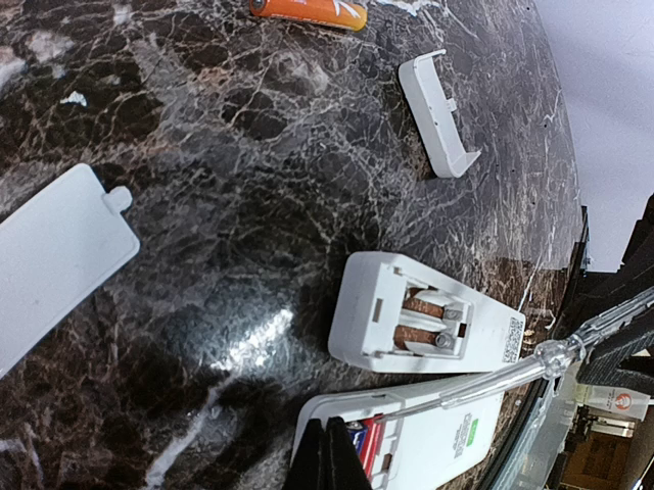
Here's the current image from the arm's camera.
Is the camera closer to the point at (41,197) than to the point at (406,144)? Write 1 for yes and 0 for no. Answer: 1
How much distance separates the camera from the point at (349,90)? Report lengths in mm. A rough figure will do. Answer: 114 millimeters
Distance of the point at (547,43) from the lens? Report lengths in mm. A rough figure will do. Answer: 377 millimeters
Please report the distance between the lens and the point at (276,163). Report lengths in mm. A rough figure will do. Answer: 96 millimeters
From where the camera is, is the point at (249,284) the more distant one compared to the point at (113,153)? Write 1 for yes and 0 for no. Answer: 1
